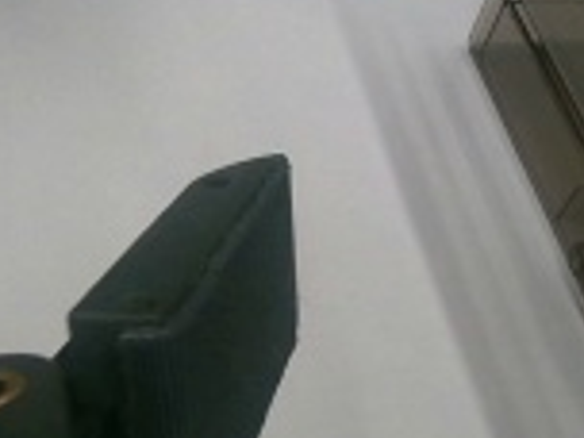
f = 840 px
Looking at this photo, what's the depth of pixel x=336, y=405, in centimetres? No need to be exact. Approximately 22 centimetres.
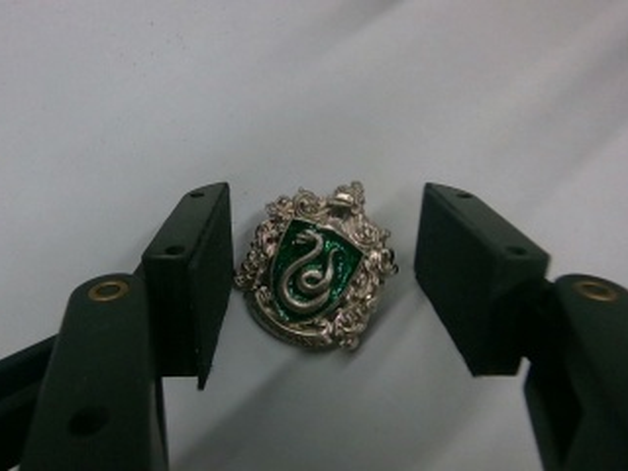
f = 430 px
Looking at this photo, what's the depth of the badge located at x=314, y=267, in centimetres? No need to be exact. Approximately 10 centimetres.
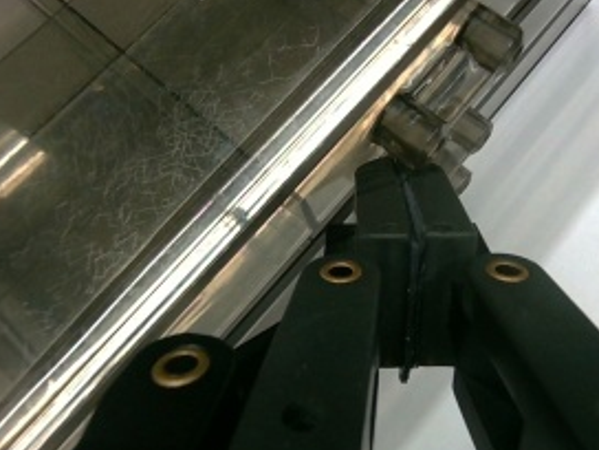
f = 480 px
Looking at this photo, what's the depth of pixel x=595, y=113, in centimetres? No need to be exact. Approximately 17 centimetres.
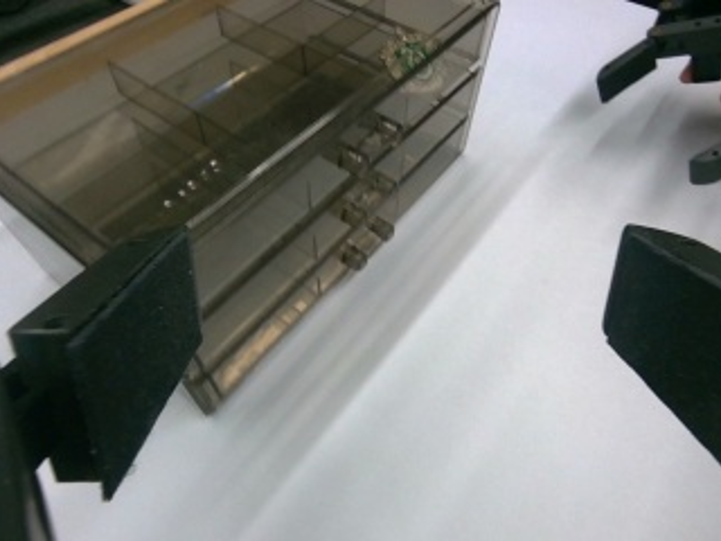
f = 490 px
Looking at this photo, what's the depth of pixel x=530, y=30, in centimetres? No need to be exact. Approximately 45 centimetres.
